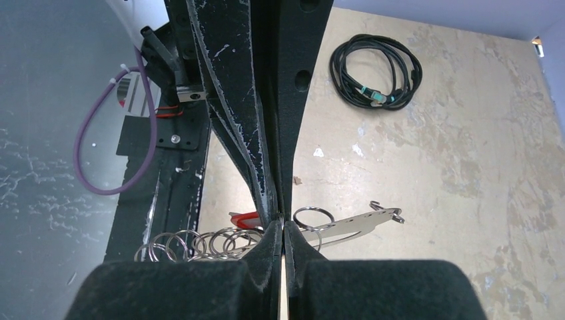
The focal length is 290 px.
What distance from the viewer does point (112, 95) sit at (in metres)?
0.45

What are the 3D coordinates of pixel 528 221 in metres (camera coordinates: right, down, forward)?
(0.430, 0.103, 0.512)

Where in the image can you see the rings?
(193, 243)

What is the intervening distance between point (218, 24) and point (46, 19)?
56.8cm

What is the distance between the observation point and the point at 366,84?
0.55 m

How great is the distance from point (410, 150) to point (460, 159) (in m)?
0.10

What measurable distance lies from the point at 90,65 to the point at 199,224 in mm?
318

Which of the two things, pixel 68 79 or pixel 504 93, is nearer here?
pixel 68 79

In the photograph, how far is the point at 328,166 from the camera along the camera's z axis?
18.95 inches

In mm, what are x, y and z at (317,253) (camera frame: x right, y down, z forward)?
(10, 29, 94)

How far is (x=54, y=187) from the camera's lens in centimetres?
39.5

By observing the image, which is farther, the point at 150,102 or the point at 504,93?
the point at 504,93

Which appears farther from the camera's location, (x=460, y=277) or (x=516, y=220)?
(x=516, y=220)

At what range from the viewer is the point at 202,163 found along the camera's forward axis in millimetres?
446

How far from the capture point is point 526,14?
0.65m

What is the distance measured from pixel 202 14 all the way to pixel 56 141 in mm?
443

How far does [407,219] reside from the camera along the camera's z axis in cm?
47.4

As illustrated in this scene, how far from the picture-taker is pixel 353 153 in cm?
49.7
